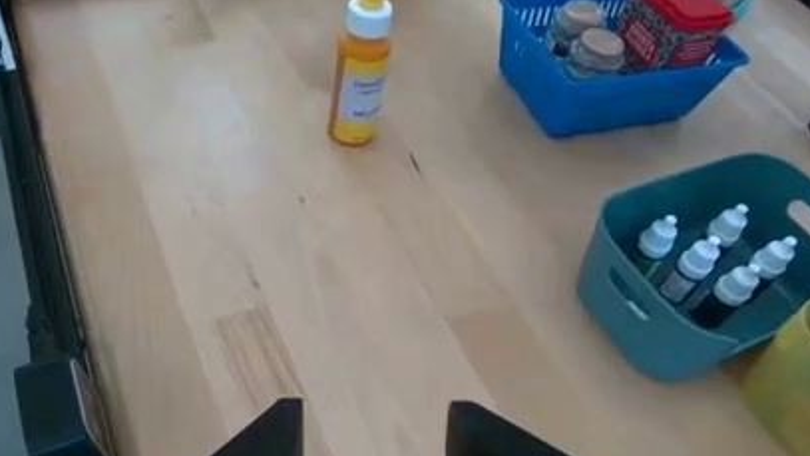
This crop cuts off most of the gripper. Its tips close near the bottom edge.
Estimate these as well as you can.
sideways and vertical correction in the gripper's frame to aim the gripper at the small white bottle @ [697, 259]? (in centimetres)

20.0cm to the right; 4.0cm down

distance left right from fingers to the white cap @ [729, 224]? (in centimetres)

23.3cm to the right

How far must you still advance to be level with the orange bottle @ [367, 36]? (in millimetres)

331mm

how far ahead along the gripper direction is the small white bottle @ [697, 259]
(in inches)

10.0in

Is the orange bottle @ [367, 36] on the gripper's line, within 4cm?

No

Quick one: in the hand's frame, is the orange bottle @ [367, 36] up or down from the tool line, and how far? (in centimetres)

7.8cm up

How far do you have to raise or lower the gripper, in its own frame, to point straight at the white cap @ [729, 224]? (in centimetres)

2.6cm down

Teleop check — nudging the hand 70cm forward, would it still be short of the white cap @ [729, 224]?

No

